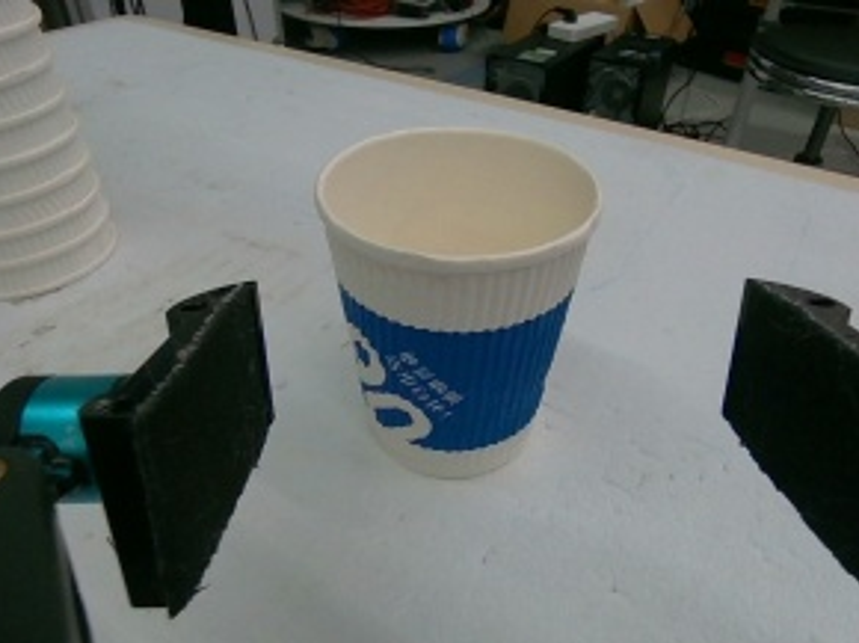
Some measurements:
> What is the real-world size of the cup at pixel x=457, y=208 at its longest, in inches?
4.2 inches
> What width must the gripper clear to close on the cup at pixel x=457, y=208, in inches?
2.5 inches
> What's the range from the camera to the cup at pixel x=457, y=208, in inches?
8.6 inches
